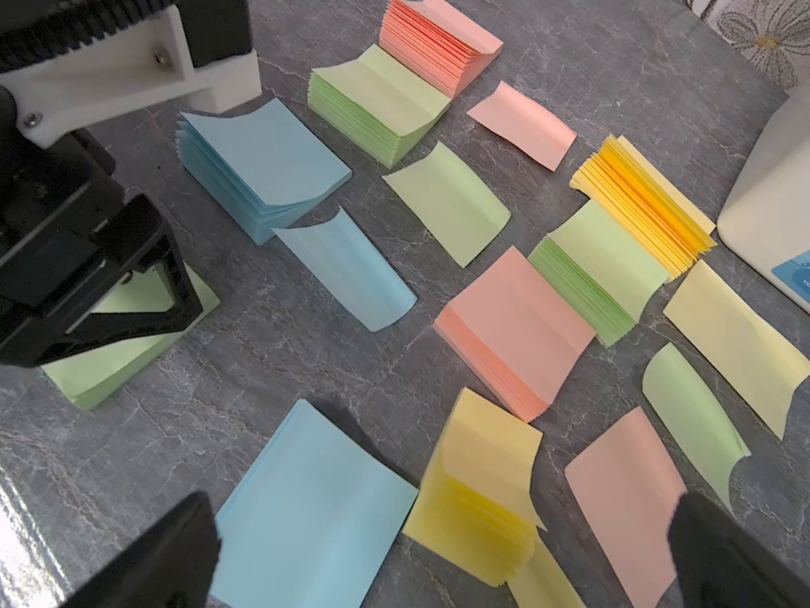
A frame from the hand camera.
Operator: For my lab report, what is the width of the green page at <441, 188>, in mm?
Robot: 78 millimetres
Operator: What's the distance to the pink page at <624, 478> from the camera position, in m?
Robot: 0.276 metres
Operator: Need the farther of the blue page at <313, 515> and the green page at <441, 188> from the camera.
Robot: the green page
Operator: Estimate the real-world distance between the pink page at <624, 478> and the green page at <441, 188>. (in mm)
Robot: 212 millimetres
